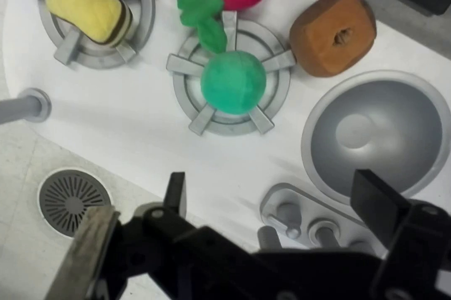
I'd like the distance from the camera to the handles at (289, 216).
I'd estimate 36.4 centimeters.
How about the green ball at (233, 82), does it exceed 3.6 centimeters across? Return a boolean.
true
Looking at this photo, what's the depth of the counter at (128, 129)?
Close to 39.9 centimeters.
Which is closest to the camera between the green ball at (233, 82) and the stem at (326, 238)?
The green ball, I think.
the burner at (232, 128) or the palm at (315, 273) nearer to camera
The palm is closer to the camera.
